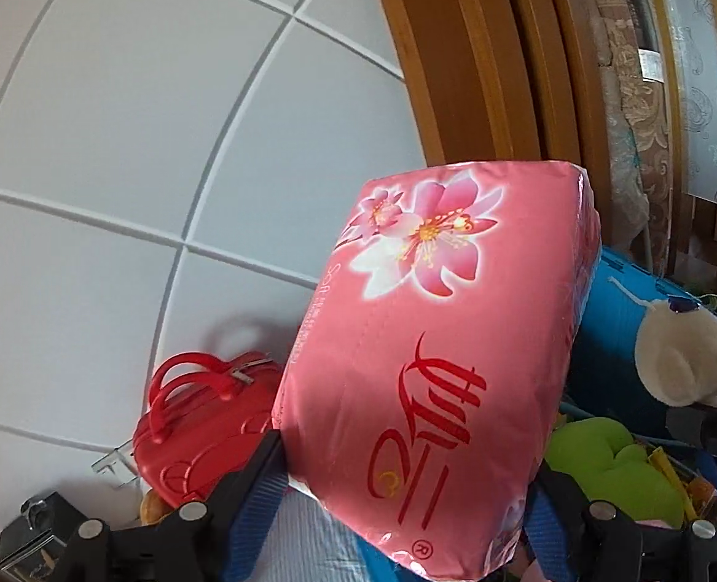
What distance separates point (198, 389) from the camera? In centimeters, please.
~54.4 centimeters.
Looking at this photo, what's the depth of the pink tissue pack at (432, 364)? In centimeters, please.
~9.1 centimeters.
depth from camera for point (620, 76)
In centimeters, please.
~70.7 centimeters.
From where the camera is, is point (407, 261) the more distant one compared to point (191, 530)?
Yes.
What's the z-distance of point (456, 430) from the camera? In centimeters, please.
~8.2 centimeters.
